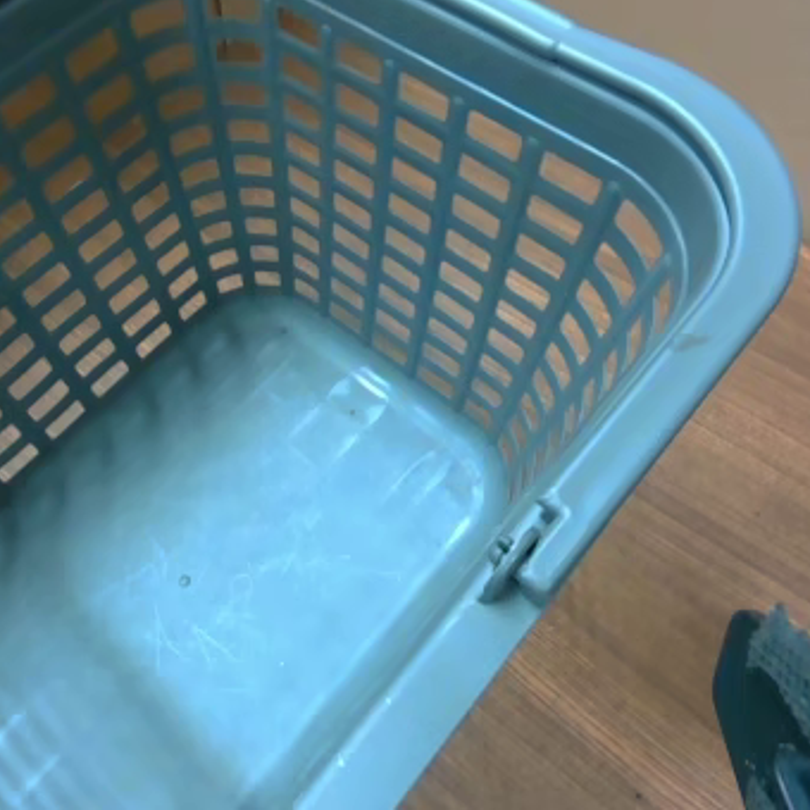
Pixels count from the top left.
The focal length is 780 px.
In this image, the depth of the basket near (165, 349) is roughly 49.3 cm.
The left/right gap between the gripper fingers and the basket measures 10.7 cm left.
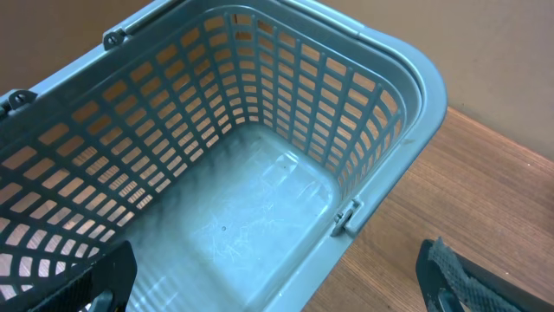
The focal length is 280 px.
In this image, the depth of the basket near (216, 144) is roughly 49.4 cm.
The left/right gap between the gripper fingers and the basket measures 10.7 cm left.
